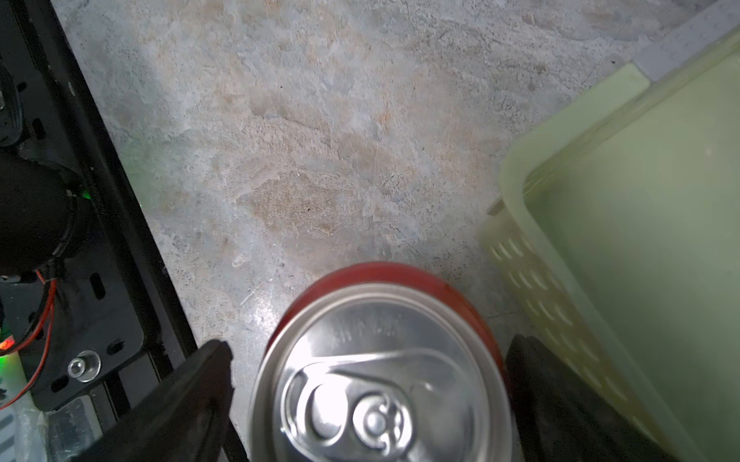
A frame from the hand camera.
Estimate how far from the lens the surface at [126, 43] is. 9.0 in.
What distance separates the basket at [511, 175] from the camera? 4.4 in.
The surface at [190, 402]: more than 3.9 in from the lens or not? No.
Now find how far the basket at [511, 175] is from the surface at [24, 15]. 14.0 in.
Is the surface at [608, 292] less than 17 in from the camera? Yes.
Who's closer to the camera, the surface at [595, 171] or the surface at [66, 61]? The surface at [595, 171].
From where this photo was taken, how far away is the surface at [24, 15]? 9.0 in.
What's the distance between the surface at [126, 43] and the surface at [608, 292]? 13.9 in.
